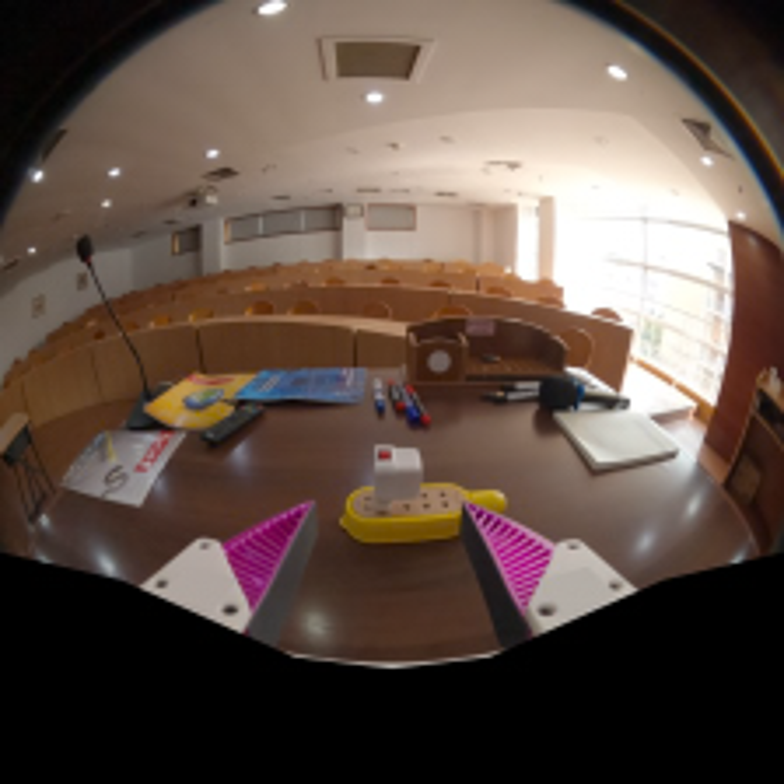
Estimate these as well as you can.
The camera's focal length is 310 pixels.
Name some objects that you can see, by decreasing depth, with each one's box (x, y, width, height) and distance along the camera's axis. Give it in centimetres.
- blue booklet: [234, 368, 134, 34]; 69.5 cm
- wooden desk organizer: [406, 315, 161, 70]; 65.9 cm
- yellow booklet: [144, 374, 112, 56]; 58.7 cm
- black gooseneck microphone: [539, 378, 91, 32]; 57.3 cm
- black remote control: [203, 402, 59, 42]; 52.2 cm
- black gooseneck microphone: [77, 234, 84, 196]; 48.9 cm
- white notebook: [553, 410, 126, 62]; 45.2 cm
- yellow power strip: [340, 483, 168, 59]; 30.2 cm

